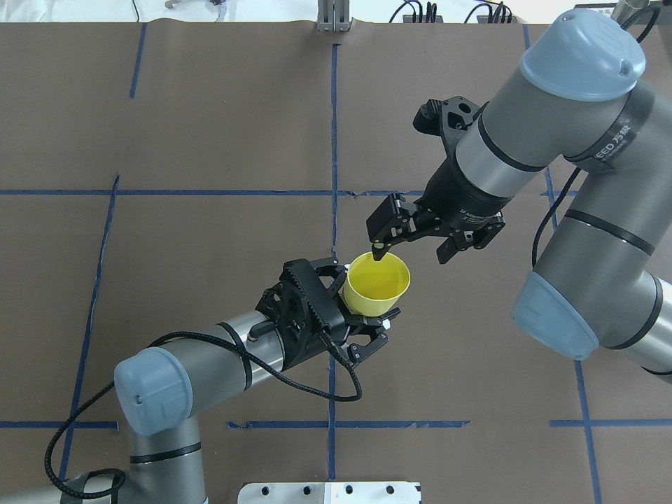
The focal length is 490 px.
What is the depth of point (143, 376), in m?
0.431
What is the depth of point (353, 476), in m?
0.731
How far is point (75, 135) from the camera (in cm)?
93.6
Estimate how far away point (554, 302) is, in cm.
40.0
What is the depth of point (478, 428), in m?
0.757
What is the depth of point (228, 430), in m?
0.756
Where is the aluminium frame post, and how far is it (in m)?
(332, 15), 0.990 m
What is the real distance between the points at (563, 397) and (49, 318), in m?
0.848
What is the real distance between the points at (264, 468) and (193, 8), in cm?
105.7
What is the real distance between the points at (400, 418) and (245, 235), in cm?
40.3
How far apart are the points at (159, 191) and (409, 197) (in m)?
0.458
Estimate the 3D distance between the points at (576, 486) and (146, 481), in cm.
60.2
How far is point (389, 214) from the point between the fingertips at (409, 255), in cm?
11.3
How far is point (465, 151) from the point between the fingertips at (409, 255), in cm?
19.2
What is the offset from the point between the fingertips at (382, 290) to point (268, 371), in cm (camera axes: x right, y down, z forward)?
-12.8, 7.2, -14.1
